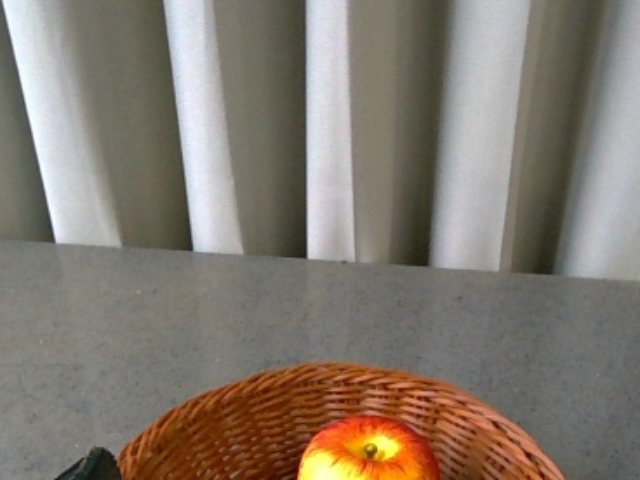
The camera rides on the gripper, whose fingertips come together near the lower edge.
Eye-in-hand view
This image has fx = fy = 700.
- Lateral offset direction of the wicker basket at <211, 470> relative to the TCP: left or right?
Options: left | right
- left
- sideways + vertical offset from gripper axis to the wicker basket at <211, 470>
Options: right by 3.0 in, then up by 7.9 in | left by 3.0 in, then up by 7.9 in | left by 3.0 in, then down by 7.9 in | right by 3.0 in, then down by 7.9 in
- left by 3.0 in, then down by 7.9 in
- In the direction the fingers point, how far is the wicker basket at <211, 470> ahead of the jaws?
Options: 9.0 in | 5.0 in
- 9.0 in
